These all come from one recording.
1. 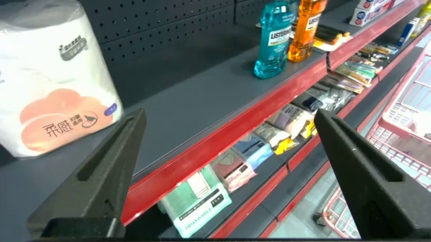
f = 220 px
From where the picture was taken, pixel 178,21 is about 55.9 cm away.
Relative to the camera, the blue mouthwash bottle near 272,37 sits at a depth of 38.9 cm.
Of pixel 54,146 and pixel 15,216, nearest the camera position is pixel 15,216.
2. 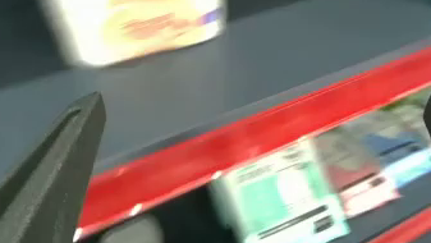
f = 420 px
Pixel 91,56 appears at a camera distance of 41.9 cm.
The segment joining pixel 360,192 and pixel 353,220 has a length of 5.3 cm.
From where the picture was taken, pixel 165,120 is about 36.2 cm away.
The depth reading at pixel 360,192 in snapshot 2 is 76.5 cm.
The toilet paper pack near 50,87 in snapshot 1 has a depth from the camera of 27.6 cm.
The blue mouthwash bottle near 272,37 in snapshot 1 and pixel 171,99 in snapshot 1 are 21.3 cm apart.
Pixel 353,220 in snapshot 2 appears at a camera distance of 76.3 cm.
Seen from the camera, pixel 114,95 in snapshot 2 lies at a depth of 39.4 cm.
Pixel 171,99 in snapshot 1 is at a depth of 40.5 cm.
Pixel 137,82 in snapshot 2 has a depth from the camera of 40.7 cm.
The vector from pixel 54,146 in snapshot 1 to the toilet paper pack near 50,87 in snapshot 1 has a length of 9.3 cm.
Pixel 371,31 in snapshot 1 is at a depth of 65.8 cm.
